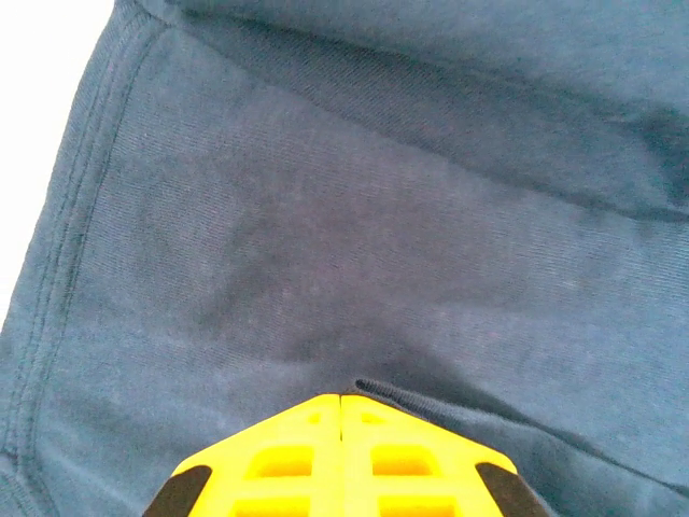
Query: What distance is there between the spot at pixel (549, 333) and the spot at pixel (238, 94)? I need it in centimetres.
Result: Straight line: 9.2 cm.
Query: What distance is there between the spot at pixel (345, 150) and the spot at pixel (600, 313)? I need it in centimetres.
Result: Straight line: 7.2 cm.
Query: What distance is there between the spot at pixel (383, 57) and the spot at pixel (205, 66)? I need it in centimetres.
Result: Straight line: 4.0 cm.
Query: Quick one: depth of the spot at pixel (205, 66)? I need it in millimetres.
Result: 95 mm from the camera.
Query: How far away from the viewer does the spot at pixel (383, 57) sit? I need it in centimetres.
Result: Somewhere near 9.1 cm.
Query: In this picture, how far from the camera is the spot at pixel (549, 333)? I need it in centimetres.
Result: Roughly 10.2 cm.
